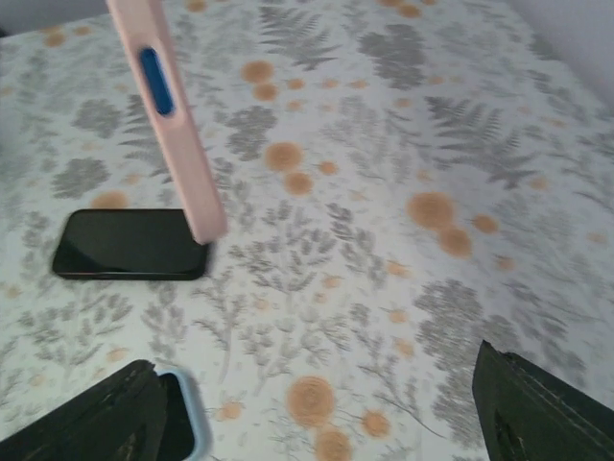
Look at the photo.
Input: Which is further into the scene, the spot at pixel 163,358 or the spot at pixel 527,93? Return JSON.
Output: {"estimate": "spot at pixel 527,93"}
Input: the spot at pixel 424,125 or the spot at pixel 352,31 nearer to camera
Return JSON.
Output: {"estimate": "spot at pixel 424,125"}
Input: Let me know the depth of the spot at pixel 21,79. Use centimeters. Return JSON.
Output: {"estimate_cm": 55.3}
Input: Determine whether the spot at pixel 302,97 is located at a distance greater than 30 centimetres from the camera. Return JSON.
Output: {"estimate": true}
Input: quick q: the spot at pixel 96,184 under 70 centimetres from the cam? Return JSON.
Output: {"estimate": true}
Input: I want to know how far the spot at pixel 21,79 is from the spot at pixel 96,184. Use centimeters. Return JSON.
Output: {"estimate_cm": 22.8}
